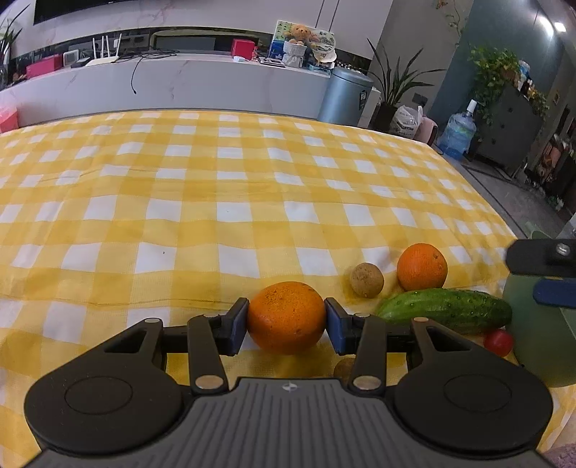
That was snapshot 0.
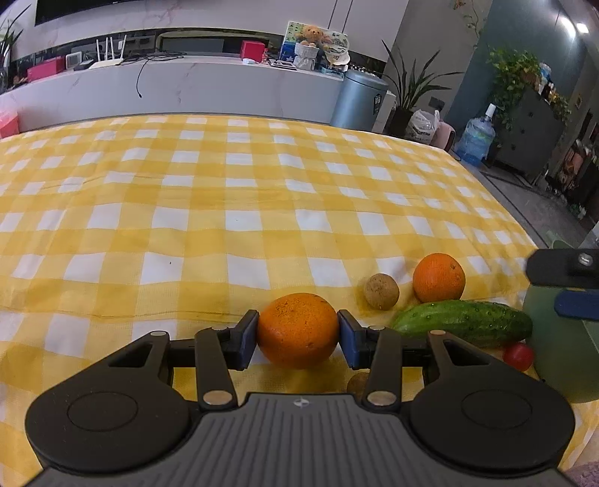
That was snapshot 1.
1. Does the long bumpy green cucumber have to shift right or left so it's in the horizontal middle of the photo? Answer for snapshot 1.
Left
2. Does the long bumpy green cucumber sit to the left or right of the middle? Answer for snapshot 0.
Right
